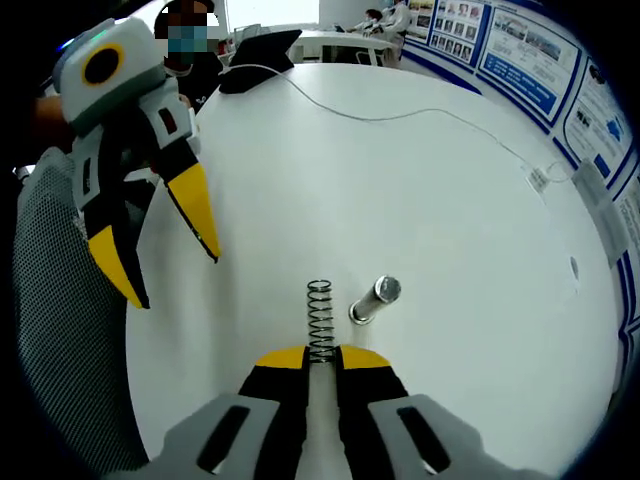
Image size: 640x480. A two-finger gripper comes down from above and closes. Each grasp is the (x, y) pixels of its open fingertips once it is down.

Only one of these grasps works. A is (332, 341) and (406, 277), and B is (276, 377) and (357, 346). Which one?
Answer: A

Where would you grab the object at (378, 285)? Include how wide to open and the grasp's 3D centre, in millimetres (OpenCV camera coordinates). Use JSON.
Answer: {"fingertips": [[350, 282], [392, 327]], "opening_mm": 33, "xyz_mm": [25, 30, 106]}

